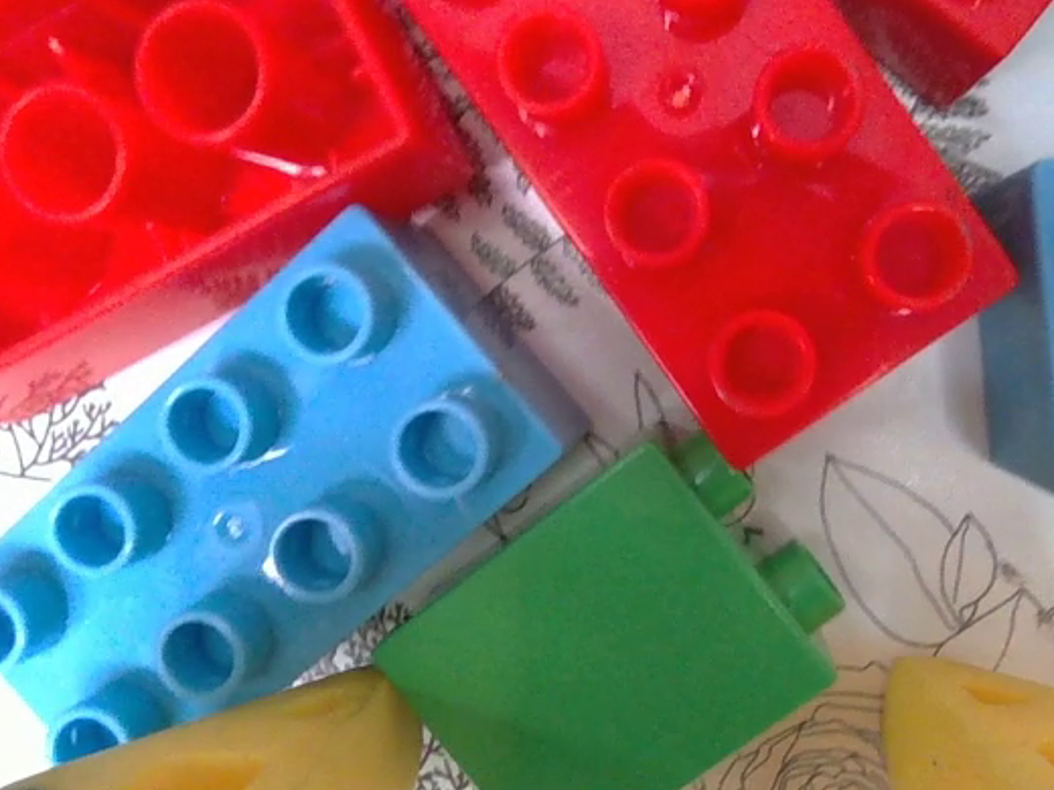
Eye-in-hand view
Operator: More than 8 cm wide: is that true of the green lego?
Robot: no
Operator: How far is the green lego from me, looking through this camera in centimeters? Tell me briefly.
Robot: The green lego sits about 8.3 cm away.
